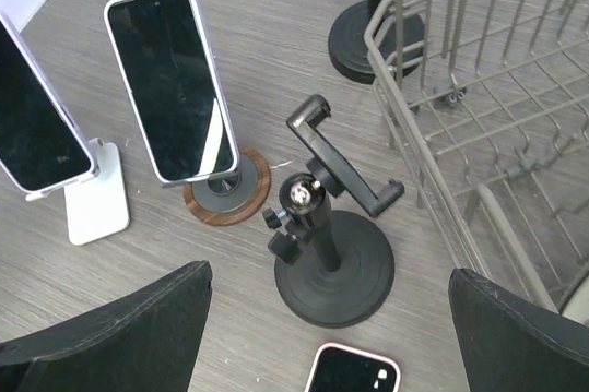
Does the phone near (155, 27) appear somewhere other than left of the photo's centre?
No
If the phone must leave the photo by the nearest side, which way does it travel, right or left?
Left
